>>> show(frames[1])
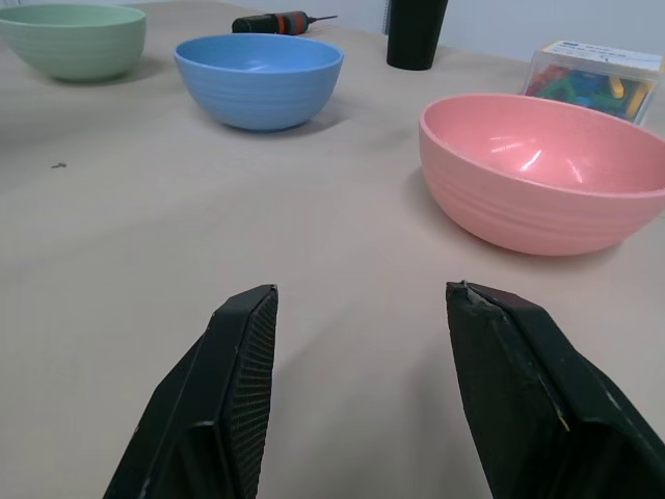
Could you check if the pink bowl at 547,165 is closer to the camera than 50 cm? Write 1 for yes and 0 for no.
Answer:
1
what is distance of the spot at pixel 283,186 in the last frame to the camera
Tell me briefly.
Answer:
Estimated at 26.3 cm.
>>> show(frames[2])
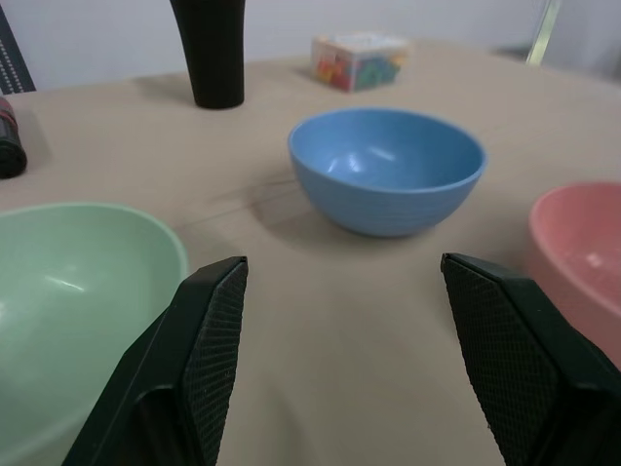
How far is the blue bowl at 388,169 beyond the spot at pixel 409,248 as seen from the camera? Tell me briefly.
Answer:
5.8 cm more distance.
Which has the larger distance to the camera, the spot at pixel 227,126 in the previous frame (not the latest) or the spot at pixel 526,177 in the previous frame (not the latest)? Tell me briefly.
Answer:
The spot at pixel 227,126 in the previous frame (not the latest) is further away.
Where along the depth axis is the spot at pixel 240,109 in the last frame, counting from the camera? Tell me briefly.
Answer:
Around 47.5 cm.
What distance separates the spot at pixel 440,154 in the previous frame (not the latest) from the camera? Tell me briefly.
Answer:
Roughly 19.7 cm from the viewpoint.
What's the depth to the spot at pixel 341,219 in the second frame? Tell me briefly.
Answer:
24.9 cm from the camera.
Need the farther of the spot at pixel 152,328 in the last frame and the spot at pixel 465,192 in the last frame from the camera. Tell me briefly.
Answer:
the spot at pixel 465,192 in the last frame
